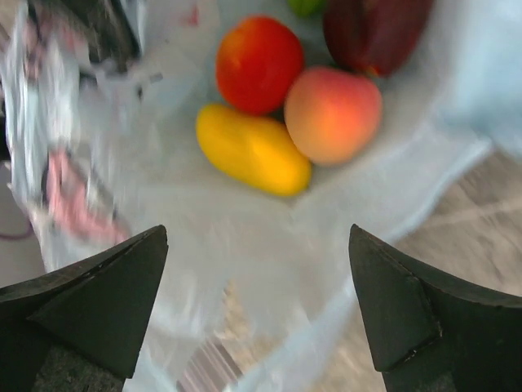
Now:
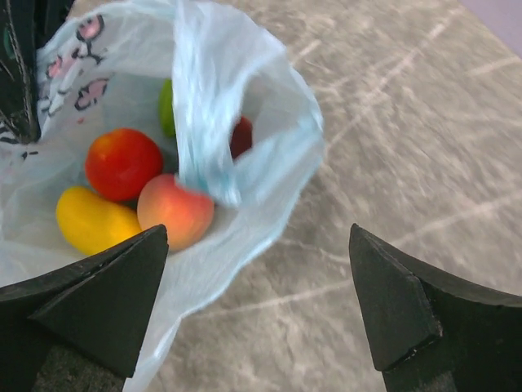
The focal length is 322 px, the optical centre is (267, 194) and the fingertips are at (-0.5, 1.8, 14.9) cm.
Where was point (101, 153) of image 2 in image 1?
[233, 57]
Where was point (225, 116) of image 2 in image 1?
out of view
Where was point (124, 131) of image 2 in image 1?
[256, 22]
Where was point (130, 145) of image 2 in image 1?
[266, 39]
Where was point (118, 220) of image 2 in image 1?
[265, 137]
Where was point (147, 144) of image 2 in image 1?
[284, 34]
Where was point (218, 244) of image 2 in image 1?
[404, 152]
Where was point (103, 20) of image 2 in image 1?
out of view
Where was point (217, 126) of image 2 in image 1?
out of view
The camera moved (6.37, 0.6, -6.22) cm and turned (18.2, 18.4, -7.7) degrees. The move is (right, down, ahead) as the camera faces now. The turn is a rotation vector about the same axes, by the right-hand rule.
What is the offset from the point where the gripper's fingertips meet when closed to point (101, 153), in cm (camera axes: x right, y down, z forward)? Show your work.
In image 1: (233, 57)
Lens distortion: small
With the camera's turn undone = (233, 57) rotated by (-18.2, -18.4, 7.7) degrees = (141, 151)
Shift in x = 141 − 101 = 40 px
Pixels from centre = 141 − 267 = -126 px
Depth = (focal length × move right − pixels from centre × move ahead) ÷ shift = (322 × 6.37 − (-126) × (-6.22)) ÷ 40 = (2051.14 − 783.72) ÷ 40 = 1267.42 ÷ 40 = 31.7 cm
Right of the camera = (x − centre x) × depth ÷ focal length = (101 − 267) × 31.7 ÷ 322 = -16.3 cm
Down from the camera = (y − centre y) × depth ÷ focal length = (153 − 194) × 31.7 ÷ 322 = -4.0 cm
From the fingertips = (right, down, depth) − fingertips = (-16.3, -4.0, 31.7) − (-0.5, 1.8, 14.9) = (-15.8, -5.8, 16.8) cm
Between the fingers? no
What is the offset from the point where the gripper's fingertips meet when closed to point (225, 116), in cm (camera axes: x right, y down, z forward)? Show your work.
In image 1: out of view, so can't triangulate
Estimated depth ≈ 13.1 cm
Right of the camera = (x − centre x) × depth ÷ focal length = (225 − 267) × 13.1 ÷ 322 = -1.7 cm
Down from the camera = (y − centre y) × depth ÷ focal length = (116 − 194) × 13.1 ÷ 322 = -3.2 cm
From the fingertips = (right, down, depth) − fingertips = (-1.7, -3.2, 13.1) − (-0.5, 1.8, 14.9) = (-1.2, -5.0, -1.8) cm
Between the fingers? no
